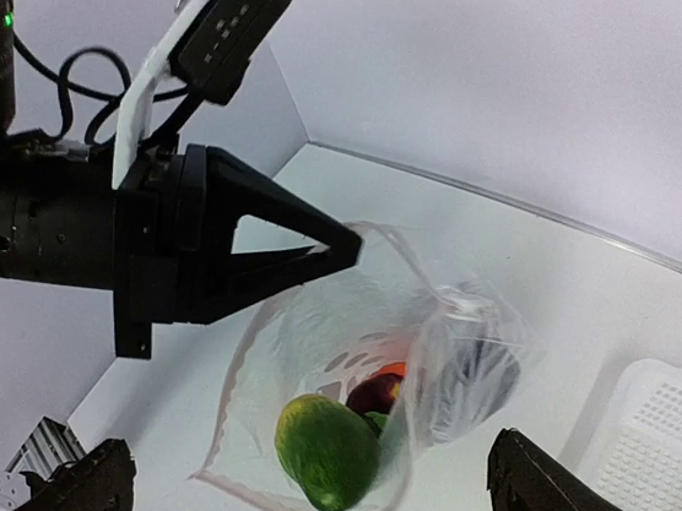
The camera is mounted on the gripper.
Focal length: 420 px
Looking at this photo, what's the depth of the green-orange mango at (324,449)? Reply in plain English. It's about 0.236 meters away.
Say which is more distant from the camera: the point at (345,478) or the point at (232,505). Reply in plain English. The point at (232,505) is further.
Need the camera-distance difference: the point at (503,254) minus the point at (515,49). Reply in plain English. Close to 0.130 meters.
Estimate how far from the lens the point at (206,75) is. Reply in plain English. 0.131 meters.
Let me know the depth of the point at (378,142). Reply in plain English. The point at (378,142) sits about 0.750 meters away.
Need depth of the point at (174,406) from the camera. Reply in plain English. Its depth is about 0.566 meters.
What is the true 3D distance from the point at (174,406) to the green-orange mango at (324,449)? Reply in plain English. approx 0.420 meters
